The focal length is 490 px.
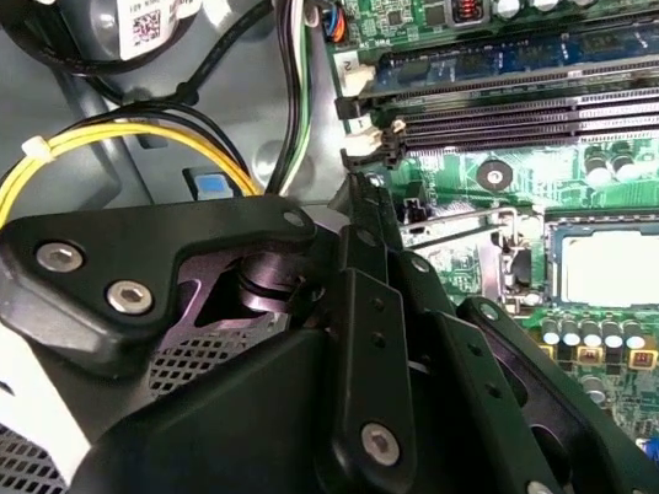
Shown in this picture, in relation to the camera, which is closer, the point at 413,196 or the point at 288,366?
the point at 288,366

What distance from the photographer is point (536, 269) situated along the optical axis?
184 mm

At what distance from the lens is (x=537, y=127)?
0.483ft

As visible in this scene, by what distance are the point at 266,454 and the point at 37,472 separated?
0.099m

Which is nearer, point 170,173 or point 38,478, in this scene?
point 38,478

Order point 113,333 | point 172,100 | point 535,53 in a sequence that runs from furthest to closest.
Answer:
point 172,100
point 535,53
point 113,333

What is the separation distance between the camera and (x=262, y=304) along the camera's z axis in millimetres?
111

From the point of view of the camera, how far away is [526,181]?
0.542 feet

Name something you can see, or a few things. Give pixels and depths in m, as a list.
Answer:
- cpu (616, 267): 0.167 m

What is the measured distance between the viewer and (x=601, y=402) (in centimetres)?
22.0

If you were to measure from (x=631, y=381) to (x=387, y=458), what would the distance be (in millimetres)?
190

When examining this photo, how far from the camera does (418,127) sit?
158 millimetres

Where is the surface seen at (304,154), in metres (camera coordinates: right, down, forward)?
(-0.009, -0.034, 0.175)

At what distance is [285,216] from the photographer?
0.113 metres

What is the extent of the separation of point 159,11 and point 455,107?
0.099m

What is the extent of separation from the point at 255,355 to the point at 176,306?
1.5 centimetres

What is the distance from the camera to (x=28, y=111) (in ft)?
0.569

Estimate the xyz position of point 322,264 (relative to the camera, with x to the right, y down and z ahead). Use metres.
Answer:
(-0.002, 0.004, 0.116)
